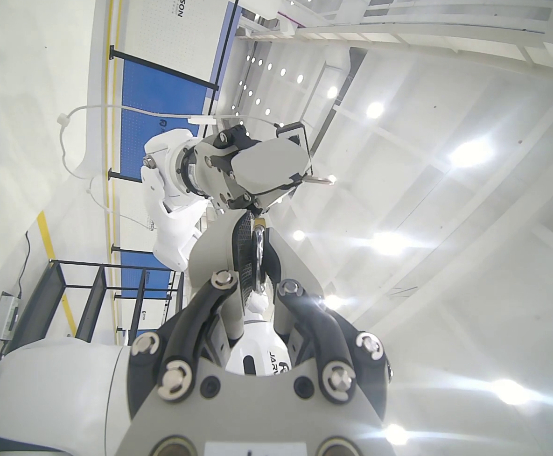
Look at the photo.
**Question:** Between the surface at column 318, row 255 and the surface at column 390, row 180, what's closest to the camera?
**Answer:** surface at column 390, row 180

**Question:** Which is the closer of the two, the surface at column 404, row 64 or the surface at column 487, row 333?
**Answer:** surface at column 487, row 333

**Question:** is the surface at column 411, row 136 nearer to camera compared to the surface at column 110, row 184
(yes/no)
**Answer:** no

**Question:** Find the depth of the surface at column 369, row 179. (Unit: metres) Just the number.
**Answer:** 7.34

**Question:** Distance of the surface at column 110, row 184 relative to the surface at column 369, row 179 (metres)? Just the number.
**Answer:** 6.95

